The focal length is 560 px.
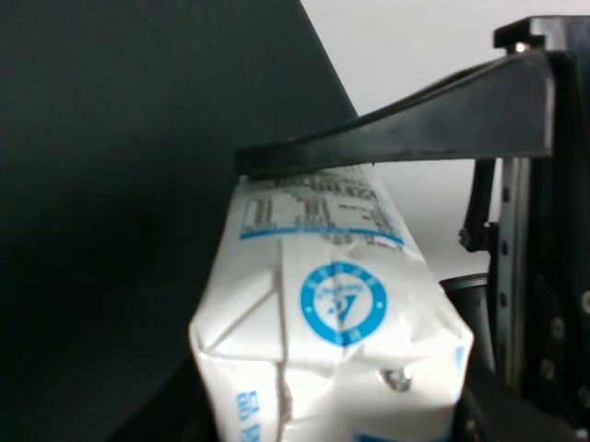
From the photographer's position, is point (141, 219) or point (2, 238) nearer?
point (2, 238)

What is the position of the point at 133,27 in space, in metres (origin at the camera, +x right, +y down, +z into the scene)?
(-0.101, -0.119, 0.340)

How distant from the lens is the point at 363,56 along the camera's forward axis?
1.915 feet

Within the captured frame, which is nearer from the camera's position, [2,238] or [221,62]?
[2,238]

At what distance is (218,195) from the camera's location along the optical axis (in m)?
0.380

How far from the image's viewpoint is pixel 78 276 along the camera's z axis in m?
0.288

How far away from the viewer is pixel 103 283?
30.0 cm

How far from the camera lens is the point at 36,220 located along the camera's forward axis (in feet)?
0.887

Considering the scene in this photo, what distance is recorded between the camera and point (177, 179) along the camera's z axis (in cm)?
35.0

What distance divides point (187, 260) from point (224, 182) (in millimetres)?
64

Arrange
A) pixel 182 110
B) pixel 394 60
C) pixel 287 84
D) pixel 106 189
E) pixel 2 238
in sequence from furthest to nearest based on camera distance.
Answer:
pixel 394 60
pixel 287 84
pixel 182 110
pixel 106 189
pixel 2 238

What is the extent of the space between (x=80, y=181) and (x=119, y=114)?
0.050m

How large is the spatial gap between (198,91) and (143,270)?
0.130m

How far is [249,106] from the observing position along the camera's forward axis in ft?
1.378

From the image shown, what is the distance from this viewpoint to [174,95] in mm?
359

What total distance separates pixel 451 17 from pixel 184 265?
0.381 metres

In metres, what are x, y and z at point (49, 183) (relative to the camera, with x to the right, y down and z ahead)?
(-0.124, -0.020, 0.278)

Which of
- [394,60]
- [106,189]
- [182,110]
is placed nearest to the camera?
[106,189]

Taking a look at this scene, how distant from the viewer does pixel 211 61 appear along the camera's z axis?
1.294 feet

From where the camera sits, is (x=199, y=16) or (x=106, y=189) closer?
(x=106, y=189)

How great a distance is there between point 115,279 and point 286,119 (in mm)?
210

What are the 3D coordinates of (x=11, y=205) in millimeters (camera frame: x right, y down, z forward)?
(-134, -9, 261)

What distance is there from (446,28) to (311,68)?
6.26 inches
